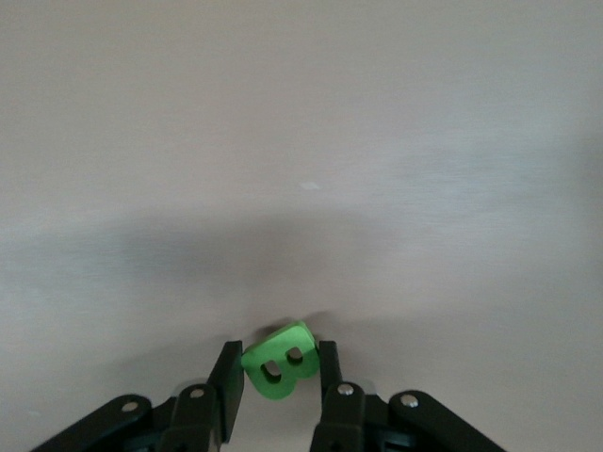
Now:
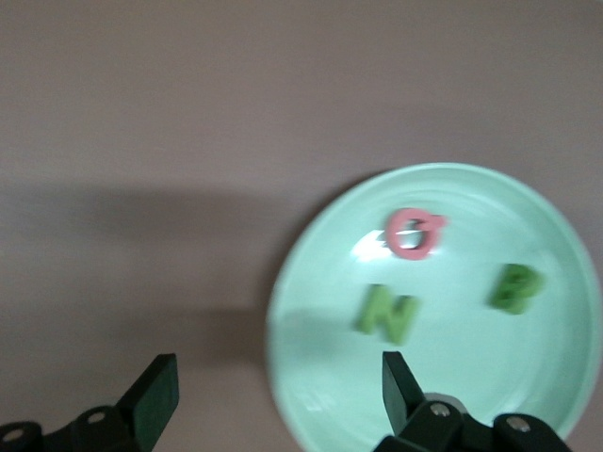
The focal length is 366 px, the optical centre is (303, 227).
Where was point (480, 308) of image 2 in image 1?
out of view
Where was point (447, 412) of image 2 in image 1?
on the gripper
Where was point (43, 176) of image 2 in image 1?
[354, 90]
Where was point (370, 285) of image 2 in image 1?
out of view
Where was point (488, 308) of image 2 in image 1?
out of view
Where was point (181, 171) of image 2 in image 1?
[514, 42]
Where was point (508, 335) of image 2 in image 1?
out of view
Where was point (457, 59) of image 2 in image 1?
out of view
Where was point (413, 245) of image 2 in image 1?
out of view
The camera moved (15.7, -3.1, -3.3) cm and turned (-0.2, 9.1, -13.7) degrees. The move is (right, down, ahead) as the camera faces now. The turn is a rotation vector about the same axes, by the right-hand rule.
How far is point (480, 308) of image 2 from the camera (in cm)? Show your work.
In image 1: out of view, so can't triangulate
Depth ≈ 22.5 cm
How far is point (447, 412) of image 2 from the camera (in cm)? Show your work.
In image 1: it moves with the camera, so can't triangulate
Depth ≈ 10.2 cm
